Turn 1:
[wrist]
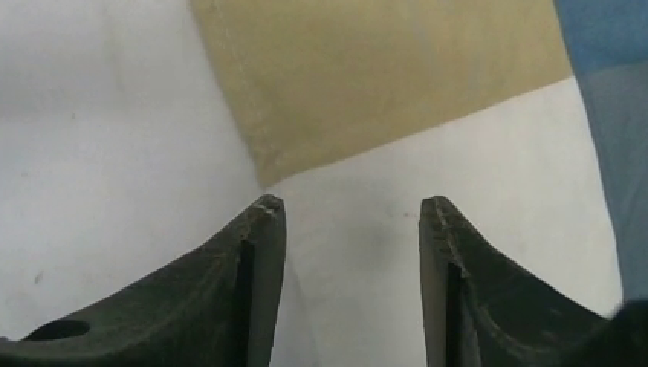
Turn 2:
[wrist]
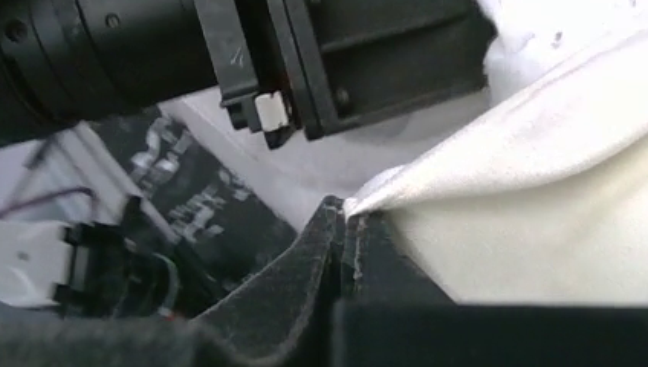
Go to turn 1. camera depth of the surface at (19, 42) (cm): 19.0
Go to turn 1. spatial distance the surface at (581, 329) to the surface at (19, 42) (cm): 17.2
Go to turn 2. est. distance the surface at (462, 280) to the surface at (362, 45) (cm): 7.9
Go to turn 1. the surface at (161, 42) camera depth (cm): 18.1
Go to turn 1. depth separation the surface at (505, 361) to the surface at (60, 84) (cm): 13.4
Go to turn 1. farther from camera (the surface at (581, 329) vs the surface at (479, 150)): surface at (479, 150)
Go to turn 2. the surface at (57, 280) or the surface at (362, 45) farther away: surface at (57, 280)
